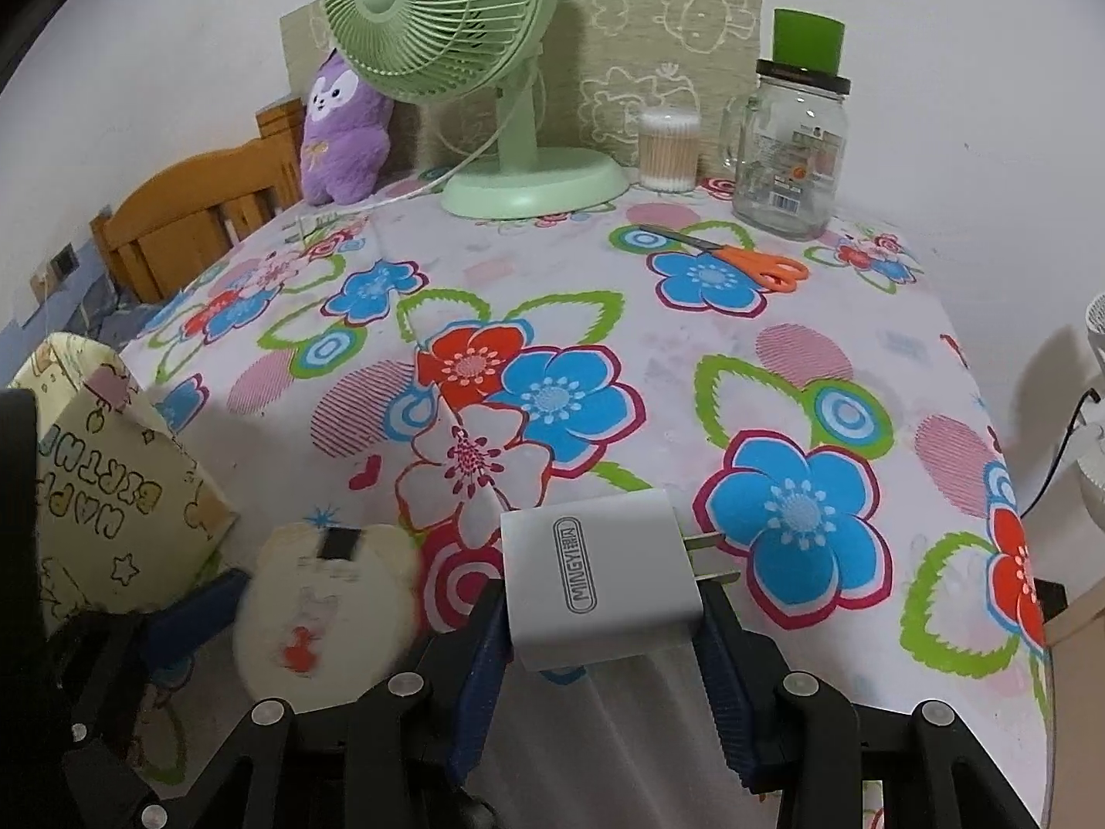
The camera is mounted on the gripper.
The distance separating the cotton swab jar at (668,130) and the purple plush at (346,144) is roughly 33.6 cm.
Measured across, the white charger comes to 4.4 cm.
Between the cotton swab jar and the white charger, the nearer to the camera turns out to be the white charger.
